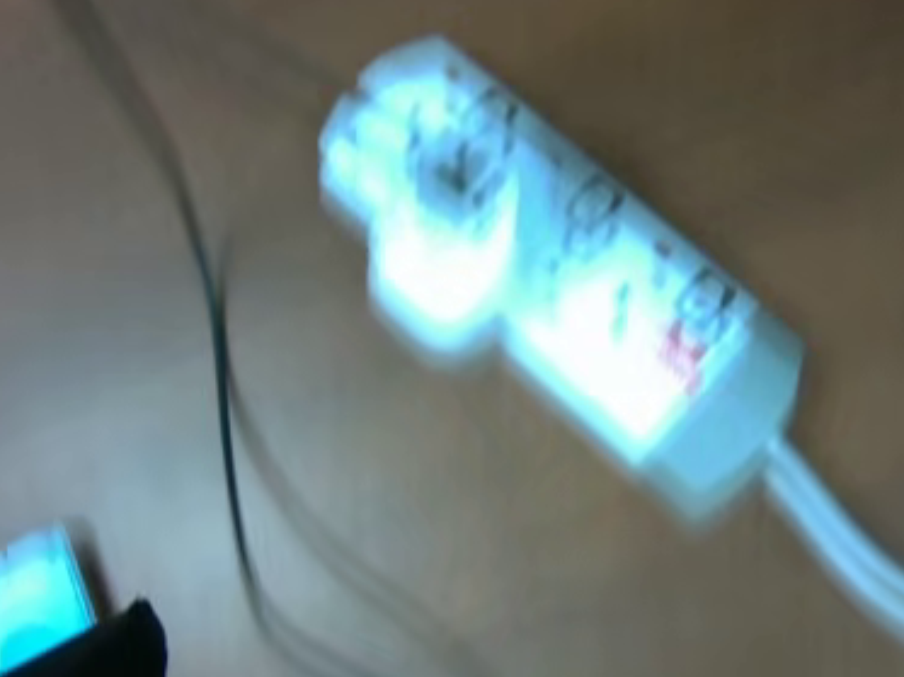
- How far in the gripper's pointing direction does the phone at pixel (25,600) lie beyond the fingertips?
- roughly 20.1 cm
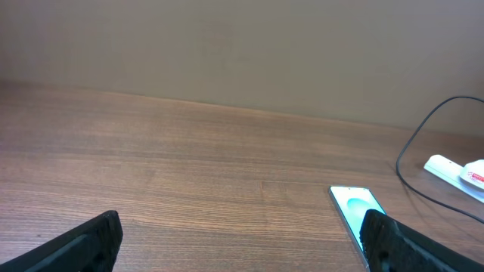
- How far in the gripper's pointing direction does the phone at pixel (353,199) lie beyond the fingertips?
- roughly 22.7 cm
